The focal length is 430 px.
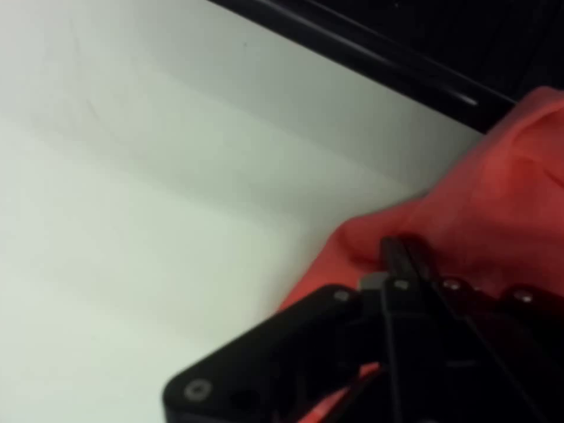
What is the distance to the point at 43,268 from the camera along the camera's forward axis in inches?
7.91

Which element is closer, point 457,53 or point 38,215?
point 457,53

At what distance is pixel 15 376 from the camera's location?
212 millimetres

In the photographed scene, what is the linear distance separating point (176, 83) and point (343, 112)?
0.070m

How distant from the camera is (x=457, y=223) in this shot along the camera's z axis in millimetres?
157

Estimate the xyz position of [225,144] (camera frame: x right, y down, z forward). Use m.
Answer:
(-0.023, -0.028, 0.185)

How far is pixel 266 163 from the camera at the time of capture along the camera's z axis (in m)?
0.185

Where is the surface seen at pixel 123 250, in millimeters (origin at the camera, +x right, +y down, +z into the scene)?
(-69, 17, 196)

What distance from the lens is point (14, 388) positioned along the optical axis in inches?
8.38

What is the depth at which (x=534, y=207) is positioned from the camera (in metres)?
0.149

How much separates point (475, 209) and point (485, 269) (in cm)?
2.4

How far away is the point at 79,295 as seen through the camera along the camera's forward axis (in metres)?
0.202

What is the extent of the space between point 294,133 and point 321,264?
2.20 inches

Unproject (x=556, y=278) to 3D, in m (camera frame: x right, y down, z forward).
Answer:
(0.100, 0.025, 0.150)

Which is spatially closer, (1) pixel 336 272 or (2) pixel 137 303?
(1) pixel 336 272

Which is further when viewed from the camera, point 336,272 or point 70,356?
point 70,356

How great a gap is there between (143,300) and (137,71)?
99 millimetres

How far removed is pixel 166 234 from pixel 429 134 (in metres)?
0.121

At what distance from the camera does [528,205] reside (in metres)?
0.150

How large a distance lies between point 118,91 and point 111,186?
0.040 metres

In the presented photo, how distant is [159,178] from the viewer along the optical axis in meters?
0.189
